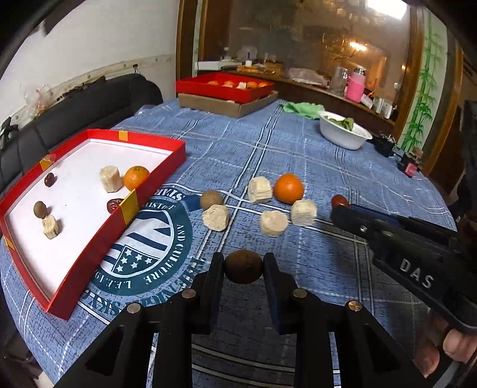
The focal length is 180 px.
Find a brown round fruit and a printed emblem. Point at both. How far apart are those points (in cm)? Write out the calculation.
Brown round fruit: at (243, 266), depth ≈ 11.0 cm
Printed emblem: at (149, 239), depth ≈ 15.5 cm
Difference across the image ≈ 8.7 cm
Depth difference = 15.5 - 11.0 = 4.5 cm
Distance = √(difference across the image² + depth difference²) = √(8.7² + 4.5²) = 9.8 cm
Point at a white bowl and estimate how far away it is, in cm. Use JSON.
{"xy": [343, 136], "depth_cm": 33.3}
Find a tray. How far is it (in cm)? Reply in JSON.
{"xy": [155, 185], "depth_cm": 19.8}
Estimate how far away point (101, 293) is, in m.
0.111
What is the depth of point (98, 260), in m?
0.127
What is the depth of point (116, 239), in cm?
15.0
